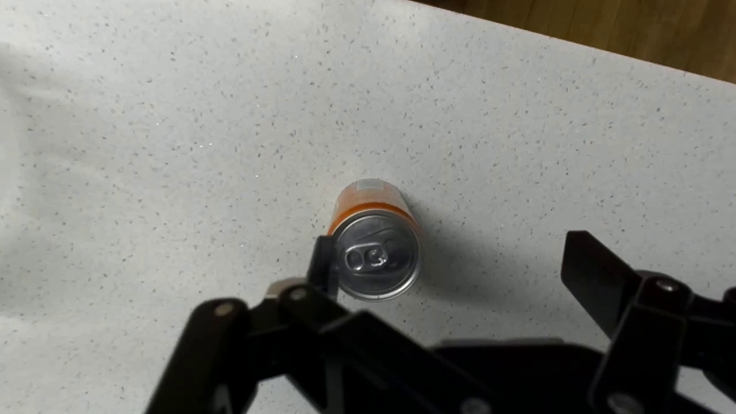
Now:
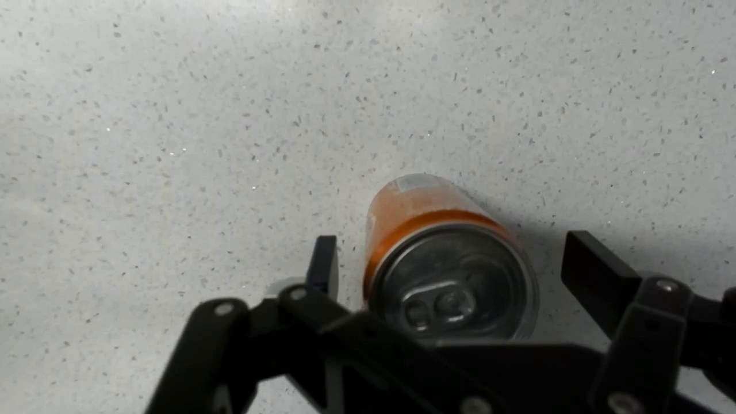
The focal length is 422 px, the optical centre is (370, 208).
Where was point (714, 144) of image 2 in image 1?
[575, 179]
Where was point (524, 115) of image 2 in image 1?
[450, 146]
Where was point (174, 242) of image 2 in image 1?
[195, 209]
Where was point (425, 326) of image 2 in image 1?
[359, 267]
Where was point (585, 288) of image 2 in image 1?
on the gripper
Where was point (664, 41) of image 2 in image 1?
[546, 108]
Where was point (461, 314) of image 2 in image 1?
[379, 262]
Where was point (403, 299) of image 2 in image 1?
[347, 250]
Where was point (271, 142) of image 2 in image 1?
[272, 145]
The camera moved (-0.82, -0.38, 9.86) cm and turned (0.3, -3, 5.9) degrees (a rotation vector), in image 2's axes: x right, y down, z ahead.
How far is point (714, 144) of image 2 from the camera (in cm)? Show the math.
Match in image 1: (575, 179)
Lens distortion: small
Without the rotation = (575, 179) rotated by (-0.3, 3, -5.9) degrees = (599, 158)
Disparity in x = 599 − 714 = -115 px
Pixels from centre = 599 − 370 = 229 px
Depth = (focal length × move right − pixels from centre × move ahead) / disparity = (422 × (-0.82) − 229 × 9.86) / (-115) = (-346.04 − 2257.94) / (-115) = -2603.98 / (-115) = 22.6 cm
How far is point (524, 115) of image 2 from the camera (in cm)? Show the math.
Match in image 1: (450, 146)
Lens distortion: small
Without the rotation = (450, 146) rotated by (-0.3, 3, -5.9) degrees = (466, 138)
Disparity in x = 466 − 524 = -58 px
Pixels from centre = 466 − 370 = 96 px
Depth = (focal length × move right − pixels from centre × move ahead) / disparity = (422 × (-0.82) − 96 × 9.86) / (-58) = (-346.04 − 946.56) / (-58) = -1292.6 / (-58) = 22.3 cm
